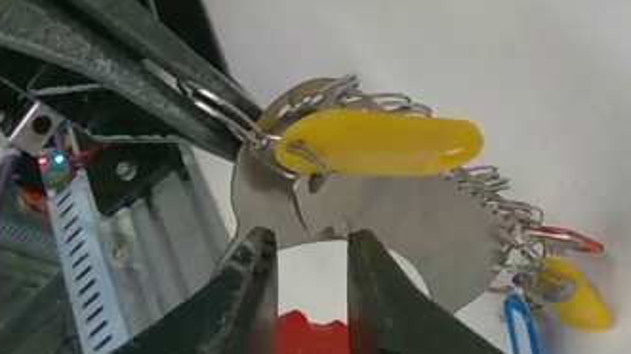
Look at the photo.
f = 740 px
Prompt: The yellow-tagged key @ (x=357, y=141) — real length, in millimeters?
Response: About 43 mm.

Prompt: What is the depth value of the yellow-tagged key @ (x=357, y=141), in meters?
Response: About 0.151 m.

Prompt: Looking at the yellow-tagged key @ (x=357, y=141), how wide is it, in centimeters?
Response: About 1.4 cm.

